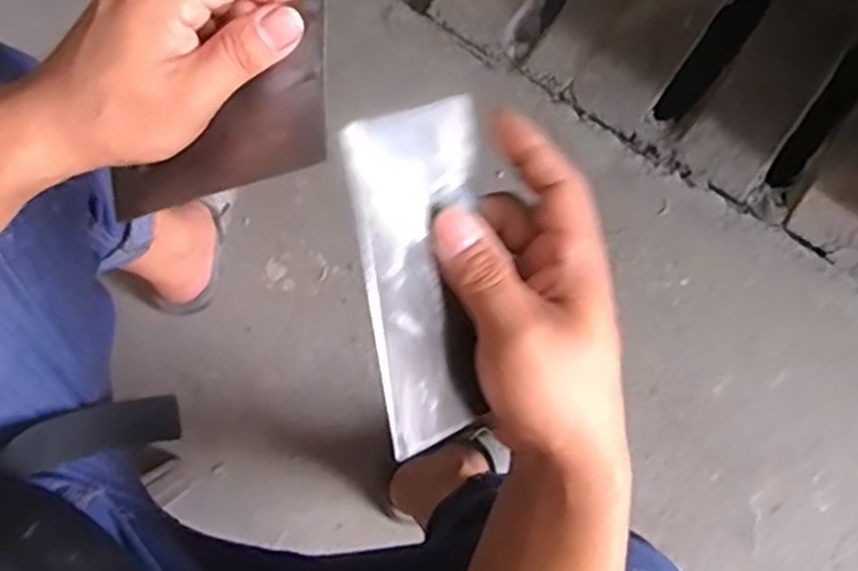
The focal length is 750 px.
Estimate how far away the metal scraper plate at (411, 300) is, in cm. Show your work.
Edge pixels: (404, 108), (461, 432)
Actual size ≈ 13.3 cm
Apparent size = sqrt((461 - 404)^2 + (432 - 108)^2) = 329 px
Distance from the camera = focal length * actual size / apparent size = 750 * 13.3 / 329 = 30.3 cm
